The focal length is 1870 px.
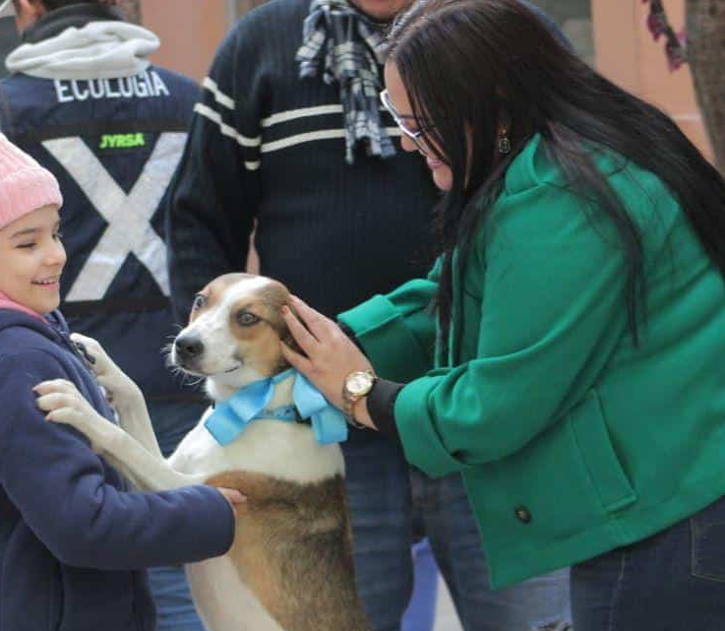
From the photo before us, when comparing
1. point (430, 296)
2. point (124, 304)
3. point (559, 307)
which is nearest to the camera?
point (559, 307)

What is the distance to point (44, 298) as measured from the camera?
3.09m

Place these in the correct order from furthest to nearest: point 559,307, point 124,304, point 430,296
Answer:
1. point 124,304
2. point 430,296
3. point 559,307

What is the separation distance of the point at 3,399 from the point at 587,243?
36.8 inches

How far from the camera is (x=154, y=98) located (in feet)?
15.8

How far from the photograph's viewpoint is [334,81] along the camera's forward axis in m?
3.97

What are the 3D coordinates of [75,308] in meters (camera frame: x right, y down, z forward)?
(-0.72, -0.02, 4.67)

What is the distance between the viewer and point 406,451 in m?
3.11

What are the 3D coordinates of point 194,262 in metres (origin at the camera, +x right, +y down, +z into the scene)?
(-0.37, -0.12, 4.08)

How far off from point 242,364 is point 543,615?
2.97ft

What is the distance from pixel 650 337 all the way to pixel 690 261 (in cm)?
14

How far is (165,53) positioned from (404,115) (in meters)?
5.51

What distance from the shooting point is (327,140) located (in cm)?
398

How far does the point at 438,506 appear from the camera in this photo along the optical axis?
12.9ft

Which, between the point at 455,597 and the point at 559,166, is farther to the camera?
the point at 455,597

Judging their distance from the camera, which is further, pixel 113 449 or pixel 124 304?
pixel 124 304

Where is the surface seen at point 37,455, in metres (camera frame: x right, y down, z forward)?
(-0.50, 0.21, 2.87)

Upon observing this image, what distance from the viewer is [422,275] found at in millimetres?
3999

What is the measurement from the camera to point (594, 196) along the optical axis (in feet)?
9.51

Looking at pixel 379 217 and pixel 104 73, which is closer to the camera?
pixel 379 217

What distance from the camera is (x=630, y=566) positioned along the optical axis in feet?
9.91

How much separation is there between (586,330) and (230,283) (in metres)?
0.83

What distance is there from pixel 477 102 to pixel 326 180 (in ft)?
3.29
